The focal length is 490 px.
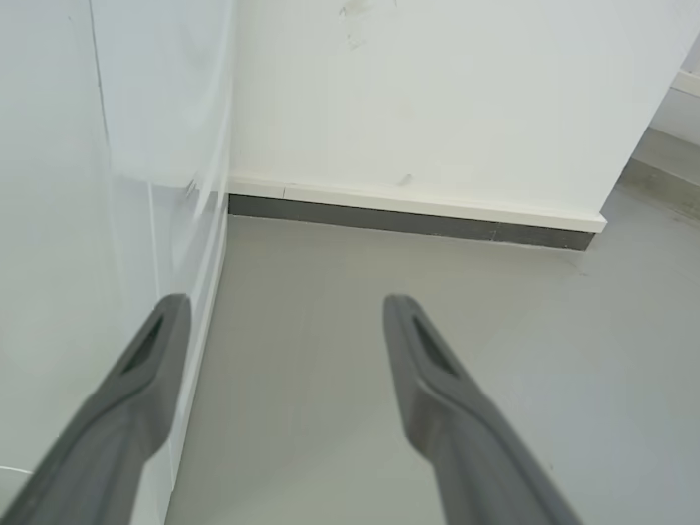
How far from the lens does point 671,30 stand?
2.588 feet

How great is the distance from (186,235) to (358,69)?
19.59 inches

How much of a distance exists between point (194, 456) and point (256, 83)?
0.575m

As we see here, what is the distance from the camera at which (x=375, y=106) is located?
82.8 cm

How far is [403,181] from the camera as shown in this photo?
0.908 metres

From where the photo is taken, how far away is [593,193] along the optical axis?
37.26 inches

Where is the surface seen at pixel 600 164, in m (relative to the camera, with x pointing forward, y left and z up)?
(0.913, -0.427, 0.167)

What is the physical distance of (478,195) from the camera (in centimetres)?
93.4

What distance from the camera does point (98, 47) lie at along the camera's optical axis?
0.172 meters

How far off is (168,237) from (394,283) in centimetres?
54.3

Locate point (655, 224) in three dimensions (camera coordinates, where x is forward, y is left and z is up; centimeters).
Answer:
(115.7, -65.6, 8.1)

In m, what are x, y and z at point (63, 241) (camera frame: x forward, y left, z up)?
(0.218, 0.136, 0.010)

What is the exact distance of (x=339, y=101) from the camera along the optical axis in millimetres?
820

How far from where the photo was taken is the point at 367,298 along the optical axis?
2.627 feet

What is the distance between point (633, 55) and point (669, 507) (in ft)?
2.082

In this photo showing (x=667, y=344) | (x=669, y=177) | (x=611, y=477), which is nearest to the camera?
(x=611, y=477)

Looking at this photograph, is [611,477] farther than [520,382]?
No

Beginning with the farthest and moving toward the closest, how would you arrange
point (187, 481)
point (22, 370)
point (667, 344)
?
point (667, 344) > point (187, 481) > point (22, 370)

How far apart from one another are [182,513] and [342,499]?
0.558 feet

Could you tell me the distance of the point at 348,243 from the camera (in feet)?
2.985

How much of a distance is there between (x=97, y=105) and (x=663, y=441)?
76.9cm

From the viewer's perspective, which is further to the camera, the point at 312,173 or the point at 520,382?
the point at 312,173

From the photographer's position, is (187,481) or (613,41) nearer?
(187,481)
